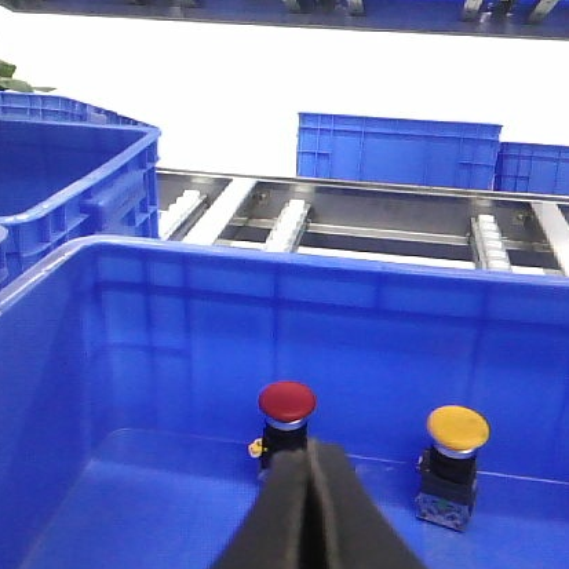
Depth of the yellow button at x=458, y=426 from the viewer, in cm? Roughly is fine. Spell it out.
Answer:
Forty-two centimetres.
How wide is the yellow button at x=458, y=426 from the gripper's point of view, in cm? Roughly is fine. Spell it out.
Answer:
Four centimetres.
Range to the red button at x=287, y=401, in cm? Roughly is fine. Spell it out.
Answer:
Forty-four centimetres.
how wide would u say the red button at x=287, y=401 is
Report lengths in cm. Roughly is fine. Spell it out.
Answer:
Four centimetres.
